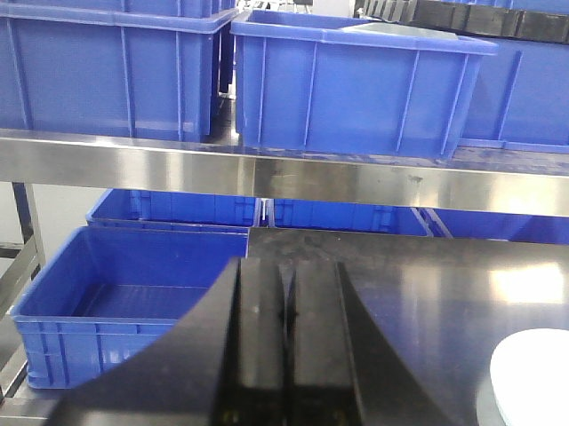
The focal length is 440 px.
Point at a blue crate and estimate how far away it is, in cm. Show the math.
Pixel: (364, 93)
Edges: (236, 76), (470, 95)
Apparent size = sqrt((470 - 236)**2 + (95 - 76)**2) = 235 px
Real size ~ 32.0 cm
Depth = focal length * real size / apparent size = 440 * 32.0 / 235 = 59.9 cm
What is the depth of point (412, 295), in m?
0.49
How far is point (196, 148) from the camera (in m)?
0.58
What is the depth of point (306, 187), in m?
0.58
